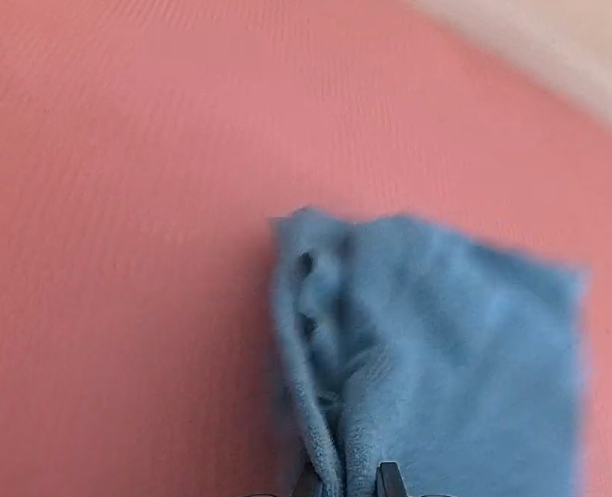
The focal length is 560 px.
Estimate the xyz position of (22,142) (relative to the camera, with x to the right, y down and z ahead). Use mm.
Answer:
(-140, -57, 249)

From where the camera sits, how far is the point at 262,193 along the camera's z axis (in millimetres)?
294

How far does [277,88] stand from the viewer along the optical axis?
0.362m

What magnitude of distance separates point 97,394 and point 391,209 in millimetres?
206

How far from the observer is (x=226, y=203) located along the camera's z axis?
27.9cm

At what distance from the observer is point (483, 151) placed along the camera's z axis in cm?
44.0

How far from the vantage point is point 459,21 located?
1.999 ft

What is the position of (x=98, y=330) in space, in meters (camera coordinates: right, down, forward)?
(-0.082, 0.029, 0.208)

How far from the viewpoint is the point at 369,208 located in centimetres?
32.6

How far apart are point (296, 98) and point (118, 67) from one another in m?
0.118

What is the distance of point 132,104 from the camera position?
295mm

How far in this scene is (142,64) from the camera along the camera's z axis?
323 mm

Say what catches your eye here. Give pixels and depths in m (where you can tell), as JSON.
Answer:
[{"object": "blue garment", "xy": [428, 356]}, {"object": "pink mat", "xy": [16, 176], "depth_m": 0.235}]

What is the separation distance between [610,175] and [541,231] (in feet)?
0.783

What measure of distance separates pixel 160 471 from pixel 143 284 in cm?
8.0

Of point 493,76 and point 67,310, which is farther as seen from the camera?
point 493,76

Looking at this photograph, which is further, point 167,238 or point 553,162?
point 553,162

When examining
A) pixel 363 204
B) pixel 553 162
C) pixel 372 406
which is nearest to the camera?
pixel 372 406
